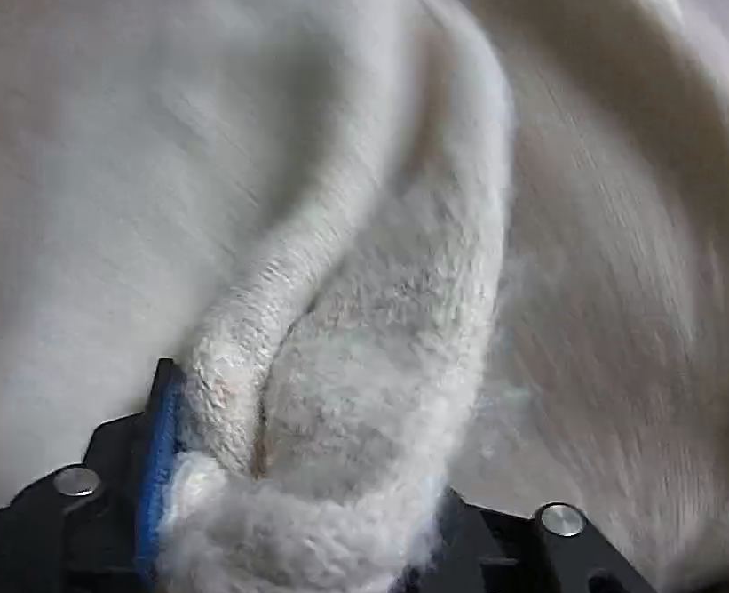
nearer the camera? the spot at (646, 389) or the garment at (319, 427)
The spot at (646, 389) and the garment at (319, 427) differ in depth, and the closer of them is the garment at (319, 427).
